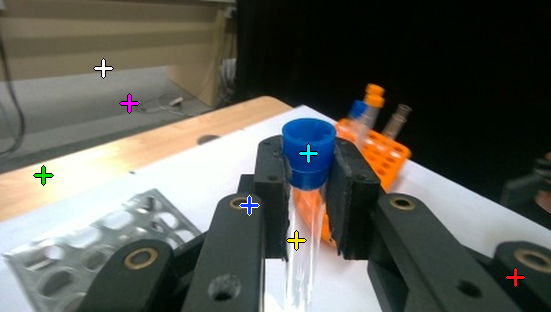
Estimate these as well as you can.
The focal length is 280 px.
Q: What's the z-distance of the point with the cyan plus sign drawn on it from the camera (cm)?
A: 9.0 cm
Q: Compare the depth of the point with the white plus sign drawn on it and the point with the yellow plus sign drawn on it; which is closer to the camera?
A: The point with the yellow plus sign drawn on it
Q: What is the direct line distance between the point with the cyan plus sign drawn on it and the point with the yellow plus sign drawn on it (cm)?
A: 3.4 cm
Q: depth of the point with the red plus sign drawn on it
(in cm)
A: 5.5 cm
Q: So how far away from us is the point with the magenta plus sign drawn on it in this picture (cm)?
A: 180.8 cm
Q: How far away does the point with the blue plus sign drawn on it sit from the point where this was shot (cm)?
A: 7.2 cm
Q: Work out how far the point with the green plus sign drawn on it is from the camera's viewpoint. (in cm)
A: 34.7 cm
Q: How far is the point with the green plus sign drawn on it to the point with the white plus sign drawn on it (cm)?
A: 123.8 cm
